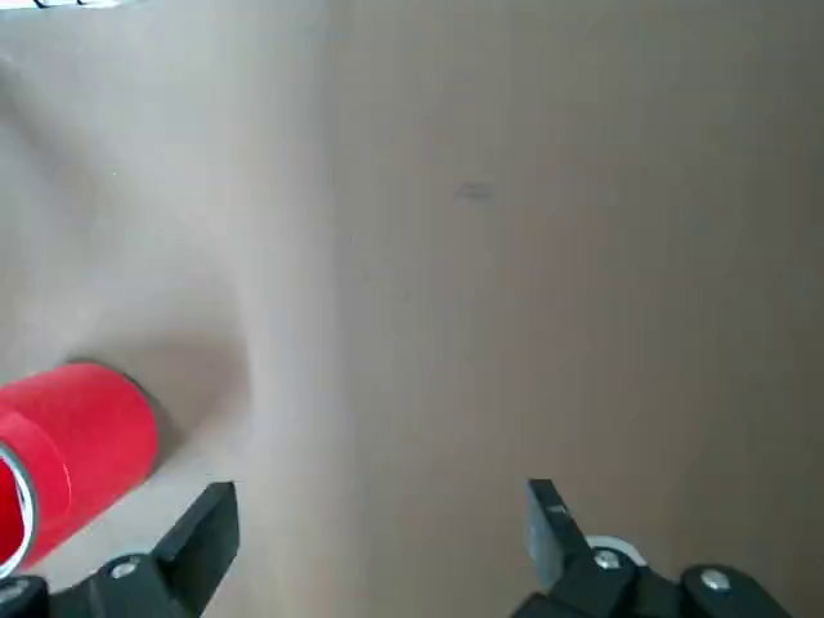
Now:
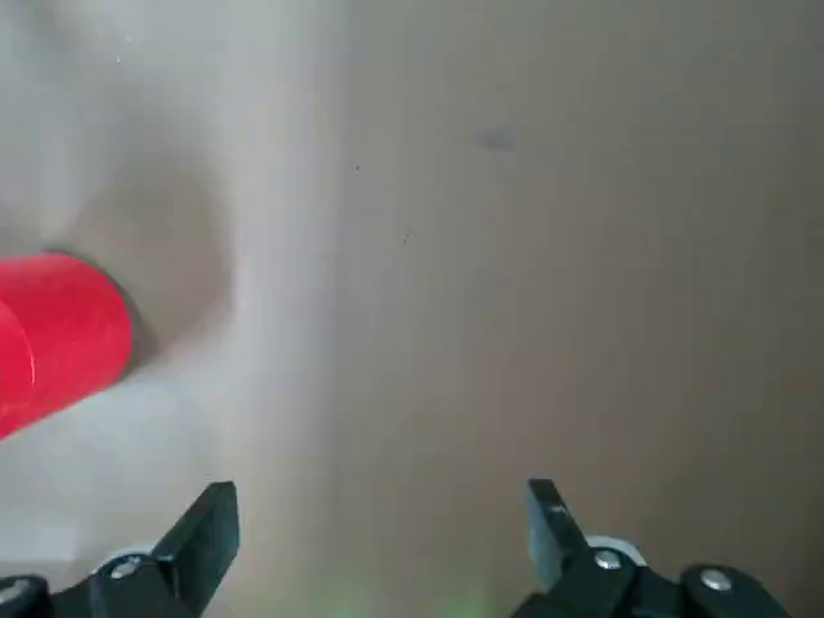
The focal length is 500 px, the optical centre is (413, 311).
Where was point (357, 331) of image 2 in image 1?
[372, 394]
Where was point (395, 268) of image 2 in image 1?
[400, 327]
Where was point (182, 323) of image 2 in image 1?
[203, 411]
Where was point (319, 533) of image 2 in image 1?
[365, 601]
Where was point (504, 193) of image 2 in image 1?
[492, 241]
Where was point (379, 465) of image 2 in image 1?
[413, 523]
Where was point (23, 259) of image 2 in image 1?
[48, 374]
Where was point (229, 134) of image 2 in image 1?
[226, 227]
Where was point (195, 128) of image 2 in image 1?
[193, 226]
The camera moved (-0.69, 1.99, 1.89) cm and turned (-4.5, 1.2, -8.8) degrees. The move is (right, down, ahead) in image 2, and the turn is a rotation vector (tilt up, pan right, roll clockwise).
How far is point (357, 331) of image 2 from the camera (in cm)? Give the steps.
Match in image 1: (372, 394)
Lens distortion: small
Without the rotation = (372, 394) rotated by (4.5, -1.2, 8.8) degrees = (353, 346)
Shift in y = 346 − 331 = 15 px
Pixels from centre = 346 − 311 = 35 px
Depth = (focal length × move down − pixels from centre × move ahead) / shift = (500 × 1.99 − 35 × 1.89) / 15 = (995 − 66.15) / 15 = 928.85 / 15 = 61.9 cm
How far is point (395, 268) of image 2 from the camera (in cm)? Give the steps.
Match in image 1: (400, 327)
Lens distortion: small
Without the rotation = (400, 327) rotated by (4.5, -1.2, 8.8) degrees = (390, 285)
Shift in y = 285 − 268 = 17 px
Pixels from centre = 285 − 311 = -26 px
Depth = (focal length × move down − pixels from centre × move ahead) / shift = (500 × 1.99 − (-26) × 1.89) / 17 = (995 − (-49.14)) / 17 = 1044.14 / 17 = 61.4 cm
